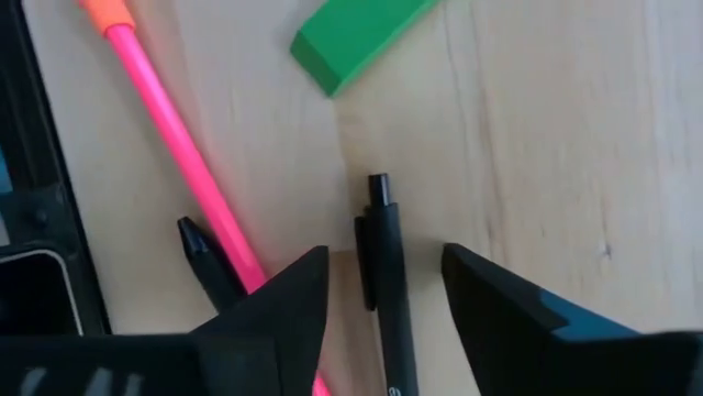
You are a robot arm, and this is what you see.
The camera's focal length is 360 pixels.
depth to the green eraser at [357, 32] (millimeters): 94
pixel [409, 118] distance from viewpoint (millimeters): 99
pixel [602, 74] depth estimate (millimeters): 92
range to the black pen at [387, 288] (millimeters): 101
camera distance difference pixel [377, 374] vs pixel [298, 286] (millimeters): 36
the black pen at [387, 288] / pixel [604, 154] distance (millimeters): 70
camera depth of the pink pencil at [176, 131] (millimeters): 102
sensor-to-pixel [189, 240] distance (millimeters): 106
